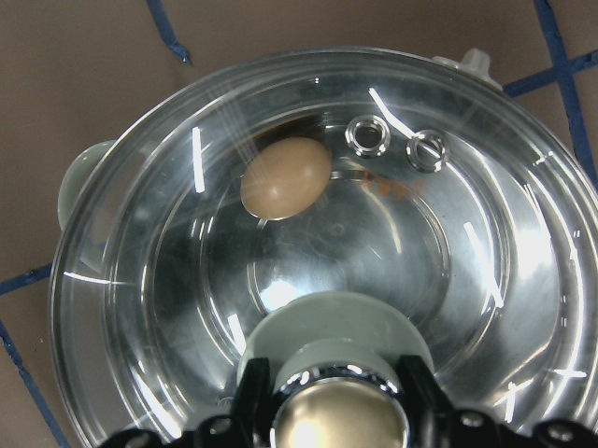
(1) Left or right of the gripper: the light-brown egg?
Solution: left
(2) How far above or below the gripper's pointing line does the light-brown egg sit in the in-hand camera? Answer in inches. A rough figure will do. Leave out the unit. Positive means down.
Solution: -3
